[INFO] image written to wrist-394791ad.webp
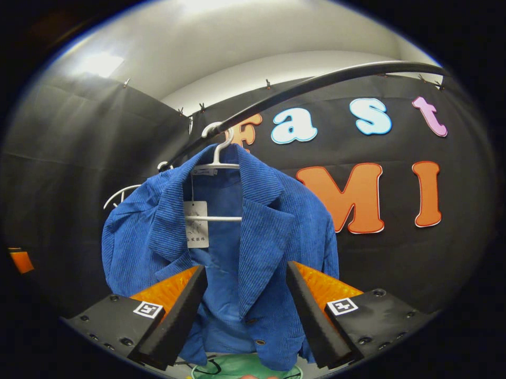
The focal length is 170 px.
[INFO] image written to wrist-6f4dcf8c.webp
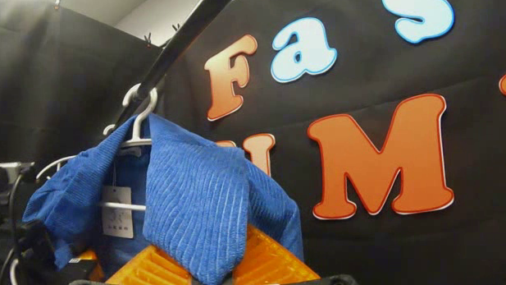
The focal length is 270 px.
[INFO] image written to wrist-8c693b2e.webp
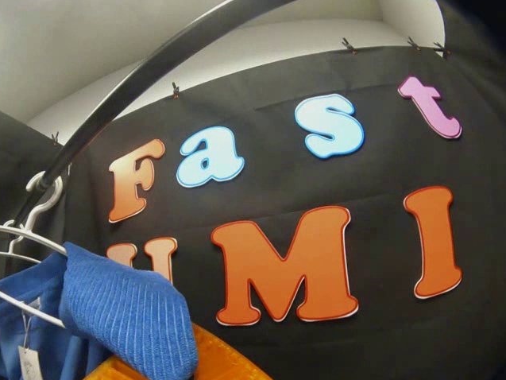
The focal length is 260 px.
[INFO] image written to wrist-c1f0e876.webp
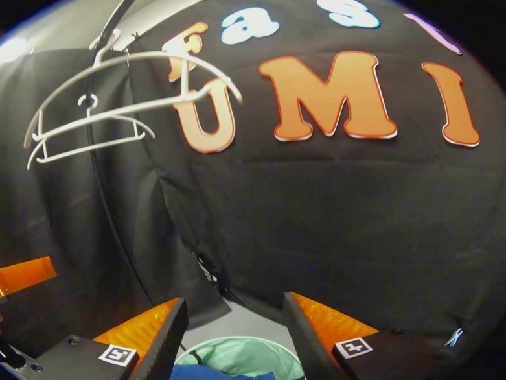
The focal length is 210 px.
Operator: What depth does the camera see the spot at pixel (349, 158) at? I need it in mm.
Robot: approximately 588 mm
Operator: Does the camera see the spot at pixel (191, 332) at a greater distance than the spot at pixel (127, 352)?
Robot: yes
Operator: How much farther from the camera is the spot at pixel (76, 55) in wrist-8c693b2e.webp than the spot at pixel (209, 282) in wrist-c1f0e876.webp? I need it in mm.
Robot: 532 mm
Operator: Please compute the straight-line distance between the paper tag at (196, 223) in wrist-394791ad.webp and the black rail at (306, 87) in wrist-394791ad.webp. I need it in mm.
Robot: approximately 309 mm
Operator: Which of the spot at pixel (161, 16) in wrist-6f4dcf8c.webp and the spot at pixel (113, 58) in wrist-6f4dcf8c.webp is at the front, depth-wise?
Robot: the spot at pixel (113, 58) in wrist-6f4dcf8c.webp
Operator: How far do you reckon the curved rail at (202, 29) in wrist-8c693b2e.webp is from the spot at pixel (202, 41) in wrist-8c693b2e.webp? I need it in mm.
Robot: approximately 9 mm
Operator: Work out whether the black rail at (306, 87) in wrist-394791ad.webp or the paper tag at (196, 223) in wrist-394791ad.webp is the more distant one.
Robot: the paper tag
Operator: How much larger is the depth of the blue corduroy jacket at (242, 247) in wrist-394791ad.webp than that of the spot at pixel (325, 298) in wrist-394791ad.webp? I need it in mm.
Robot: approximately 169 mm
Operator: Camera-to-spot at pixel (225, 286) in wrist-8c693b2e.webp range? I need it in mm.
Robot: approximately 674 mm
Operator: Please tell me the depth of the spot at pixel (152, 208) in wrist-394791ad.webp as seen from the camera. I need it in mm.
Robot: approximately 267 mm
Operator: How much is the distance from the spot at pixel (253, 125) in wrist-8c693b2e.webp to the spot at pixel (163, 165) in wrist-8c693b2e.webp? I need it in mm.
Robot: approximately 378 mm
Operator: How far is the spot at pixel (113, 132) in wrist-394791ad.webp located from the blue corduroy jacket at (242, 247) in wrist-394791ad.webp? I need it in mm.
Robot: approximately 996 mm
